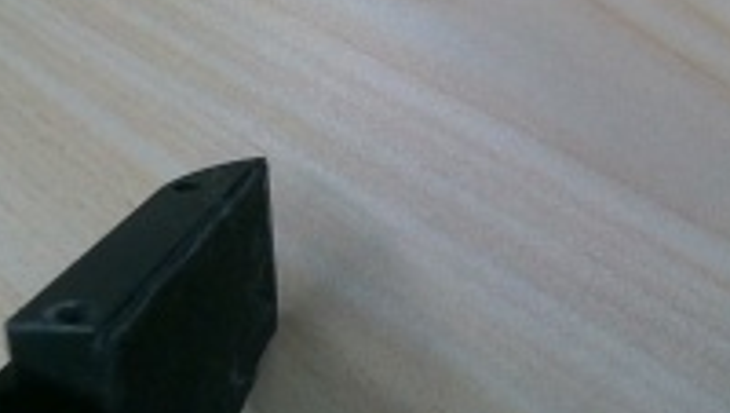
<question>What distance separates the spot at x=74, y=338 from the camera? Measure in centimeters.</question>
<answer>Around 5.9cm</answer>
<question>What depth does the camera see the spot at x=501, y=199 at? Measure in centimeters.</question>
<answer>Around 11.1cm</answer>
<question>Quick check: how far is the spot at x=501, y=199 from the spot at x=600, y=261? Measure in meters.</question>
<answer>Around 0.016m</answer>
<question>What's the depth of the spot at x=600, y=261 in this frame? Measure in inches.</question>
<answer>Around 4.1in</answer>
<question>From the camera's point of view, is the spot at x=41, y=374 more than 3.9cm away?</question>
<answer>Yes</answer>
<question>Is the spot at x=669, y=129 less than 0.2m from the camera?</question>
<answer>Yes</answer>
